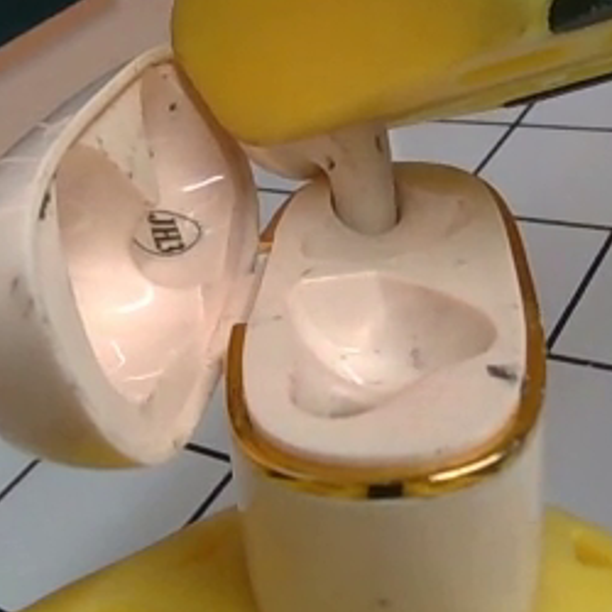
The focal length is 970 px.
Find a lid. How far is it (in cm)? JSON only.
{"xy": [94, 263], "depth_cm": 8.2}
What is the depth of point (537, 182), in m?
0.555
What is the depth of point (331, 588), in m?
0.064
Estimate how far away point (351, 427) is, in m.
0.063
